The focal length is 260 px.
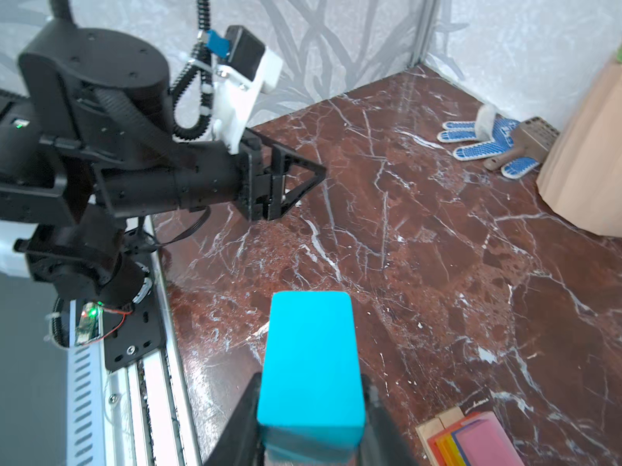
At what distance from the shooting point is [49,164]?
18.5 centimetres

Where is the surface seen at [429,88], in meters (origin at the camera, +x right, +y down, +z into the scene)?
(0.277, -0.316, 0.620)

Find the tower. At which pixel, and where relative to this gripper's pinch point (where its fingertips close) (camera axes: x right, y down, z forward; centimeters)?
[472,437], offset (14.7, 12.1, 14.2)

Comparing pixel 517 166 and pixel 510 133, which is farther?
pixel 510 133

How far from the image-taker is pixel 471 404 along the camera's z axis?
0.964ft

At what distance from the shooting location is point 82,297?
0.957 ft

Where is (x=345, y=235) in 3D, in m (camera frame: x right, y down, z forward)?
(0.054, 0.004, 0.418)

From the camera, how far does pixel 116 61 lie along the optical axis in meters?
0.16

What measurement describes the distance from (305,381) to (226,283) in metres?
0.33

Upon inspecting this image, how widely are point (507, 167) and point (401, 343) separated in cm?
36.0

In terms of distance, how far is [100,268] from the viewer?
27.0 centimetres

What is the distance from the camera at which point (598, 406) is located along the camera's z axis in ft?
0.95

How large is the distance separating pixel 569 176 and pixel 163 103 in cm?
50.3

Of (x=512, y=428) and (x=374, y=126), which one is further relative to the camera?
(x=374, y=126)

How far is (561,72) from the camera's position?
47.9 cm

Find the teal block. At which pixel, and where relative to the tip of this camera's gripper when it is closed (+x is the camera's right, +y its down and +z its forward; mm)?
(309, 364), offset (2, -12, -11)

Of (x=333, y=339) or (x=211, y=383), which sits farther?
(x=211, y=383)

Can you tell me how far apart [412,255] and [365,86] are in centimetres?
44.1

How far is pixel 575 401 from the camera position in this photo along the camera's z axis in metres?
0.29
